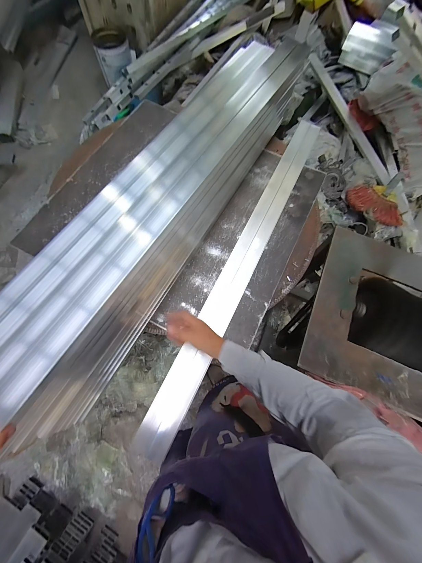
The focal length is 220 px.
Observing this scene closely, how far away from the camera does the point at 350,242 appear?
70.7 centimetres

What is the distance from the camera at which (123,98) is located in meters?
1.372

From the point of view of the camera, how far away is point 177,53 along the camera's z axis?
1.462 meters

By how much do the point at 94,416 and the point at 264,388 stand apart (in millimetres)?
1140

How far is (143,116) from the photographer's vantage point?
1085mm

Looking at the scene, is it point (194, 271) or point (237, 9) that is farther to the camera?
point (237, 9)

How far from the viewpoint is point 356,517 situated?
6.46 inches

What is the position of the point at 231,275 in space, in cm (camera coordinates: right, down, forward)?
(7.2, -2.3, 79.0)

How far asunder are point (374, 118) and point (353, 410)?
1817mm

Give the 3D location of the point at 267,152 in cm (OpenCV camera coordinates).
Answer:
(26.9, -61.1, 104.9)

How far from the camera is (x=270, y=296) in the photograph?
0.811 meters

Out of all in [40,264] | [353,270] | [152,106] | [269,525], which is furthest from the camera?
[152,106]

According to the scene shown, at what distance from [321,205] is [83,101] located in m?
1.794

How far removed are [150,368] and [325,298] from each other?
93.4 cm

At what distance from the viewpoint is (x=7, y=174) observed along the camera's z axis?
1.499 m

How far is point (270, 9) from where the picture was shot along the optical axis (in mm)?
1410

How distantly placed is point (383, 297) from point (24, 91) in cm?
266.7

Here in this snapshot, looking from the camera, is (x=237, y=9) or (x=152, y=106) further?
(x=237, y=9)

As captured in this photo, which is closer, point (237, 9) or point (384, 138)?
point (384, 138)

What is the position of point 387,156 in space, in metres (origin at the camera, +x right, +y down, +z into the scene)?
(1.115, -0.787, 1.395)

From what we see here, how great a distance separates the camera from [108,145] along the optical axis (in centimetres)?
99.7

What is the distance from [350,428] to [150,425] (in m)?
0.551

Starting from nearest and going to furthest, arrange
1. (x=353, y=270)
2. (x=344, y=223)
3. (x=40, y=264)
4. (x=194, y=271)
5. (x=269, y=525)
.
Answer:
(x=269, y=525) < (x=40, y=264) < (x=353, y=270) < (x=194, y=271) < (x=344, y=223)
